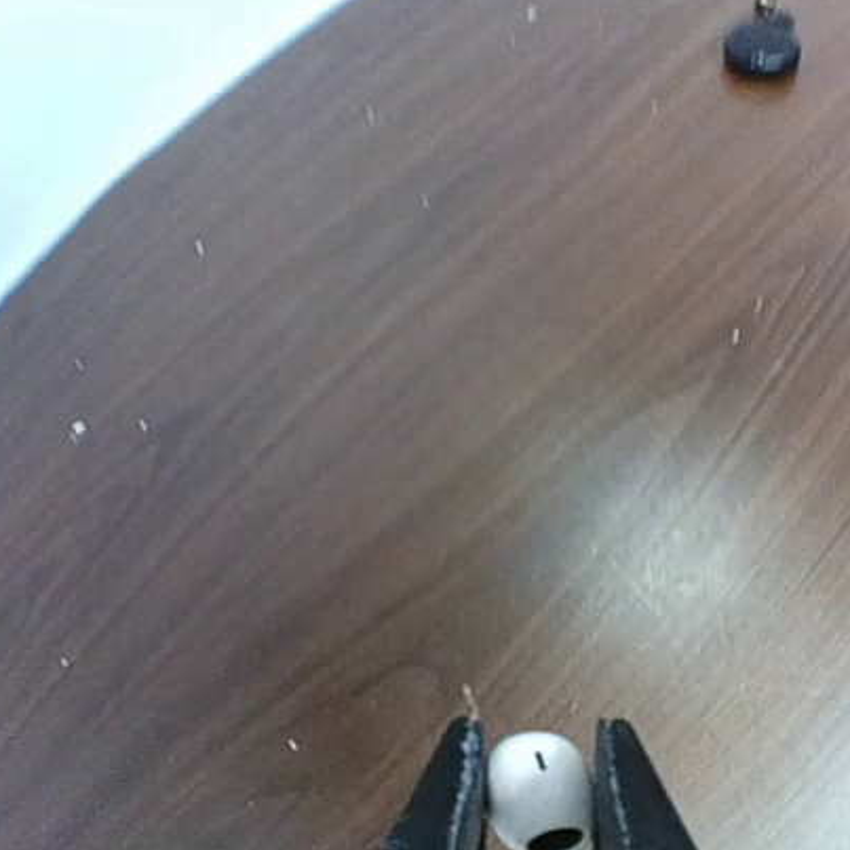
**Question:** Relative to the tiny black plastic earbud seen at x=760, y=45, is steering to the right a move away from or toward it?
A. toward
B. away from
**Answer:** A

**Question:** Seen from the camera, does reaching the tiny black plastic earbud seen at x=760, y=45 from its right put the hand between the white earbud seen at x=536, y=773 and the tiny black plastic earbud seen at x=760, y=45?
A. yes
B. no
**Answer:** B

